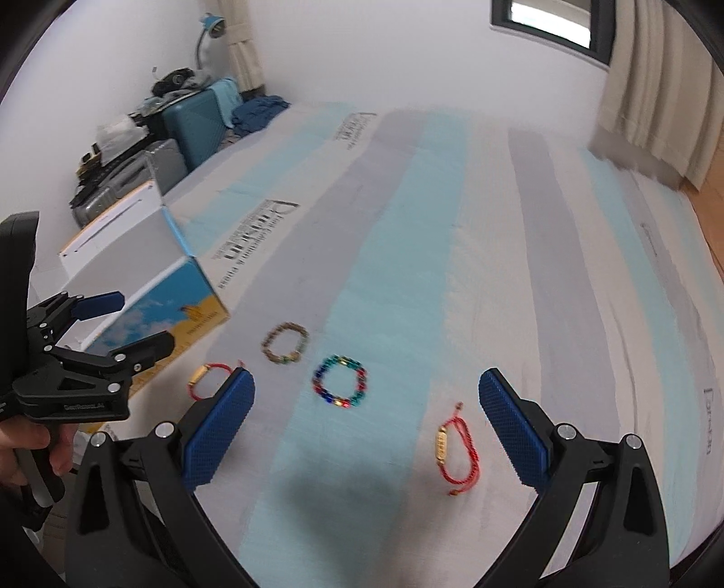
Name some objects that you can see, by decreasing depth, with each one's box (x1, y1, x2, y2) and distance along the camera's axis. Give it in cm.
dark blue cloth: [232, 95, 290, 137]; 90.6 cm
light blue towel: [210, 76, 242, 128]; 80.6 cm
teal suitcase: [161, 90, 227, 171]; 75.2 cm
gray suitcase: [145, 139, 188, 195]; 72.5 cm
colorful beaded bracelet: [261, 322, 309, 364]; 32.8 cm
red string bracelet: [187, 360, 244, 401]; 30.5 cm
colorful beaded bracelet: [312, 355, 367, 408]; 29.7 cm
red string bracelet: [436, 403, 481, 496]; 26.8 cm

